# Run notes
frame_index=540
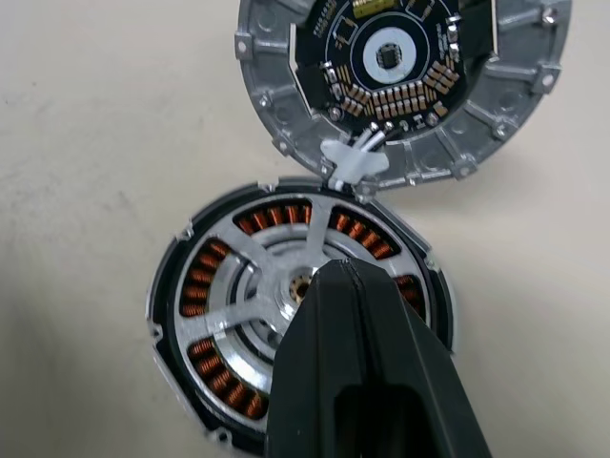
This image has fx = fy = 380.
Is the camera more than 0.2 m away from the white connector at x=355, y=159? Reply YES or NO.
NO
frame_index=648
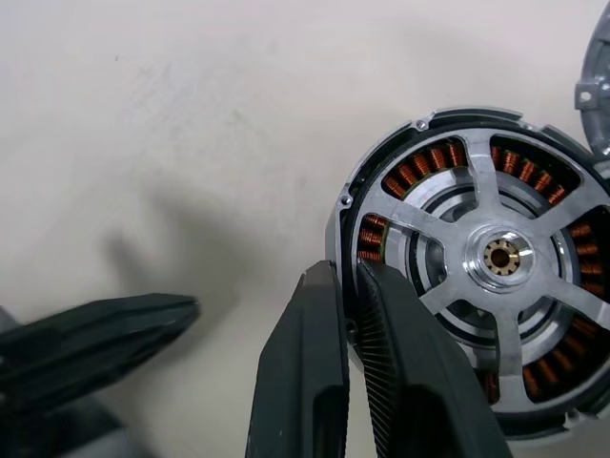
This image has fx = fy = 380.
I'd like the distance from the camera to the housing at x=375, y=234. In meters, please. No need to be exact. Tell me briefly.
About 0.10 m from the camera.
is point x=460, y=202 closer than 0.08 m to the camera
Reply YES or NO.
NO
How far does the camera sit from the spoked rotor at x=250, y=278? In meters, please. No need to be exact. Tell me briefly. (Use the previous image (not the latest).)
The spoked rotor at x=250, y=278 sits about 0.12 m away.
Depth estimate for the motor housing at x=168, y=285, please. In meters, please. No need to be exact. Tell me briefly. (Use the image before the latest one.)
Roughly 0.12 m.
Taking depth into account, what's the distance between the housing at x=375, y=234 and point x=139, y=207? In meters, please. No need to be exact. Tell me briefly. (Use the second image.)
Around 0.17 m, point to point.
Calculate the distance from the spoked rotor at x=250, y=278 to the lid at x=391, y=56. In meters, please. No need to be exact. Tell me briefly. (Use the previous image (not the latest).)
approx 0.08 m
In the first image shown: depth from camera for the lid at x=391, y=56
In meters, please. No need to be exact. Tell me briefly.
Estimated at 0.12 m.
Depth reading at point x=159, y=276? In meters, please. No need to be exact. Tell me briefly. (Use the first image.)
0.12 m or so.
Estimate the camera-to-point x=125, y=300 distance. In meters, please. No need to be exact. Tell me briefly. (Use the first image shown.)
Around 0.14 m.
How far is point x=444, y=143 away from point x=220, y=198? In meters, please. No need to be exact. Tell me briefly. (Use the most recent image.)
The distance is about 0.14 m.
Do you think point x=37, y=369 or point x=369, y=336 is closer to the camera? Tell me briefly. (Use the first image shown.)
point x=369, y=336
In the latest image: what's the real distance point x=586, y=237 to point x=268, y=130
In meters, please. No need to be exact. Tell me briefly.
It's about 0.17 m.
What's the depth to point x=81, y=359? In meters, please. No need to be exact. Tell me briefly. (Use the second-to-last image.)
Depth: 0.13 m.
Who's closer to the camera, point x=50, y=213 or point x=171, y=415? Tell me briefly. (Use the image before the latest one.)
Going with point x=171, y=415.
